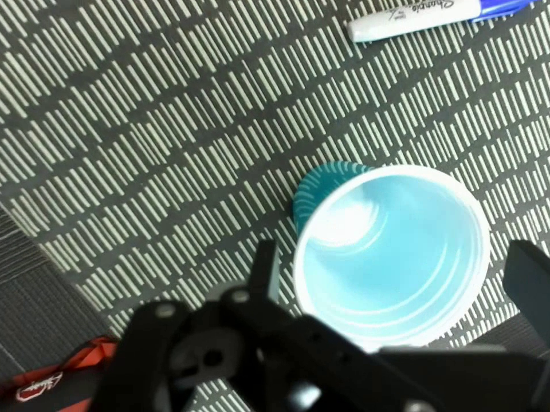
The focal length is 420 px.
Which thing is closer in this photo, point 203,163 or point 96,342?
point 203,163

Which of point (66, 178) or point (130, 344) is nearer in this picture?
point (130, 344)

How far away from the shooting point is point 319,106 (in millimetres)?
278

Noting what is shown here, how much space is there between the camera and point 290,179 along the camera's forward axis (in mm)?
289

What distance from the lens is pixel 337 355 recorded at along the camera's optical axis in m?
0.084

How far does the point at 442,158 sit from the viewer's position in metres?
0.299

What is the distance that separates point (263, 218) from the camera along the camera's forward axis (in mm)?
295

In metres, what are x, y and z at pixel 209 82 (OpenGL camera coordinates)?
(-0.040, 0.077, -0.265)

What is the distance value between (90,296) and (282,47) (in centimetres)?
21.1

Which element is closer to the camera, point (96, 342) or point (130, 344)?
point (130, 344)

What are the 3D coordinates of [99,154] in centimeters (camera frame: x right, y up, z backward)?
(-10.7, 3.2, -27.0)

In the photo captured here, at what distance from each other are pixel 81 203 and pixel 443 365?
24.9 centimetres

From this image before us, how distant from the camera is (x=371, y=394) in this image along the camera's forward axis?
72 mm

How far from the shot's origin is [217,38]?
0.848 feet

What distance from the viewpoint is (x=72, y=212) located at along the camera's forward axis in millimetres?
279

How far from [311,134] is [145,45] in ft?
0.373

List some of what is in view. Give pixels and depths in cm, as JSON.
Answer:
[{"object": "cup", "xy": [399, 228], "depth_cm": 27.5}]

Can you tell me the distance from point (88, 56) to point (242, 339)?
0.213 m
